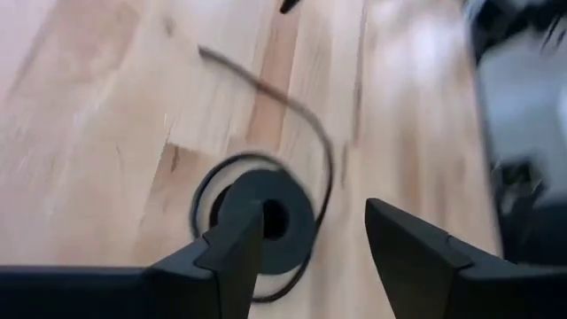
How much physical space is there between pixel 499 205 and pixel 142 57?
43.9 cm

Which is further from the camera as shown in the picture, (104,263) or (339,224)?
(339,224)

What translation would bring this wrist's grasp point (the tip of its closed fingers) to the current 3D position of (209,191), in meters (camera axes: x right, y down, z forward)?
(-0.064, 0.002, 0.095)

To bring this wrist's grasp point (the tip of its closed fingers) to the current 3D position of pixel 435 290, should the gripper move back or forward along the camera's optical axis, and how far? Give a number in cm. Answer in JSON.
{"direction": "back", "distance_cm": 4.7}

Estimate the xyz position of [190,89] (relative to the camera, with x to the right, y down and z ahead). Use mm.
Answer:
(-73, -55, 219)

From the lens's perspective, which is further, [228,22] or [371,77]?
[371,77]

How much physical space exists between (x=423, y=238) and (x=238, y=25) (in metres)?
0.246

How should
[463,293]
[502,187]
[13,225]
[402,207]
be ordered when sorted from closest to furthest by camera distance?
1. [463,293]
2. [13,225]
3. [402,207]
4. [502,187]

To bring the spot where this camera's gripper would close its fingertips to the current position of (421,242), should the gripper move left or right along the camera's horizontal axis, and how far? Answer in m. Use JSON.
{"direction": "right", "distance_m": 0.023}

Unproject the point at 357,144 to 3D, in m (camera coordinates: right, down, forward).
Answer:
(0.072, -0.017, 0.287)

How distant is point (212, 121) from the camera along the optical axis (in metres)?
0.220

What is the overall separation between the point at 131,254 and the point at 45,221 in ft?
0.160

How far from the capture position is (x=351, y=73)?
31.1cm

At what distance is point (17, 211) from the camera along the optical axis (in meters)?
0.153

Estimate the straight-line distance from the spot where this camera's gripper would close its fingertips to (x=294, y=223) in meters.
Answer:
0.085

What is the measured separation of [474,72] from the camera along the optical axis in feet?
1.480

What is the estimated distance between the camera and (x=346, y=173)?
0.270 m

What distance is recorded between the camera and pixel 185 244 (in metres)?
0.188

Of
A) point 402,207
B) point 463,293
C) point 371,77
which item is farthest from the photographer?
point 371,77

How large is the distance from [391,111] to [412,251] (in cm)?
28.1

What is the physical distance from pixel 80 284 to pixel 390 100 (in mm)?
341

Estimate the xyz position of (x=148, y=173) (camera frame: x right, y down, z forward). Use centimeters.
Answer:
(-9.1, 0.7, 18.9)

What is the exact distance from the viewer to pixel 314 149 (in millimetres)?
259

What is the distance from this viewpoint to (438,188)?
1.079 feet

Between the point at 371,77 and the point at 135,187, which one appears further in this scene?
the point at 371,77

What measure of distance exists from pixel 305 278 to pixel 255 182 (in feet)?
0.299

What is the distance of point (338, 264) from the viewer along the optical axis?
0.239 metres
